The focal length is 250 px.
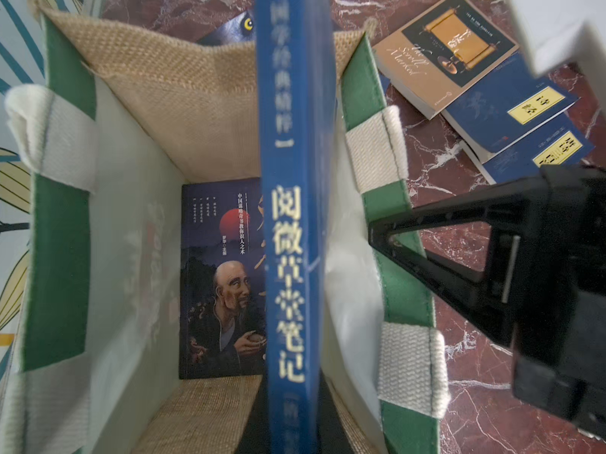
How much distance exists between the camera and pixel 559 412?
0.287ft

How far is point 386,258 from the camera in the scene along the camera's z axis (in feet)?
0.520

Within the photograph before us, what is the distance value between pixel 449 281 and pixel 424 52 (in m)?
0.428

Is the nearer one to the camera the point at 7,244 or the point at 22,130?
the point at 22,130

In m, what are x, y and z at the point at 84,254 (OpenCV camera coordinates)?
(-0.123, 0.014, 0.138)

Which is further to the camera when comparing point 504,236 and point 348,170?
point 348,170

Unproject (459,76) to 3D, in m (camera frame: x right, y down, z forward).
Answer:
(0.246, -0.223, 0.411)

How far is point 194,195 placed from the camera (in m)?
0.301

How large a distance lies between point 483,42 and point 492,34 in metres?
0.024

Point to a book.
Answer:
(295, 235)

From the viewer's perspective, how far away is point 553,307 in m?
0.095

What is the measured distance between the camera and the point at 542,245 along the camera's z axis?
0.098 m

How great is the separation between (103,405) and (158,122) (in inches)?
7.07

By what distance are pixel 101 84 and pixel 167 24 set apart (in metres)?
0.343

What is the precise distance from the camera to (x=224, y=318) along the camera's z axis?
284 millimetres

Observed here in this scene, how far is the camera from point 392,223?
146mm

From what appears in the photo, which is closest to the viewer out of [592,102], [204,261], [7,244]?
[204,261]

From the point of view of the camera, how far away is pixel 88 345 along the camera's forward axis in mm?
139
